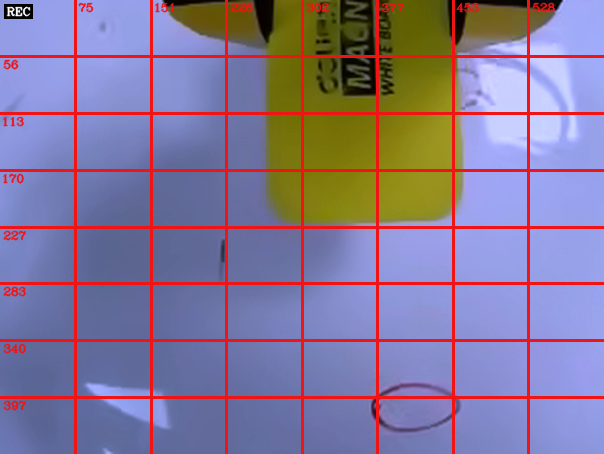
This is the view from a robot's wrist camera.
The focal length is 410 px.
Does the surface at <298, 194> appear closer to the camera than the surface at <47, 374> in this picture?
yes
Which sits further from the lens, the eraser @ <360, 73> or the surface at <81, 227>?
The surface at <81, 227> sits farther back.
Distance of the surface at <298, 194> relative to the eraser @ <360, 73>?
3.2 cm
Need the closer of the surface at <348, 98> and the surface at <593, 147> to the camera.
The surface at <348, 98>.
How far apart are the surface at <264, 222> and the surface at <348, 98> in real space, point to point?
Estimated: 10.0 cm.
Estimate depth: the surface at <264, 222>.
18.2 cm, roughly.
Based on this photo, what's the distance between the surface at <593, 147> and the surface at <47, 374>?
32.2 cm or so.
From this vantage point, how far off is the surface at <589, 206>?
The depth is 16.5 cm.
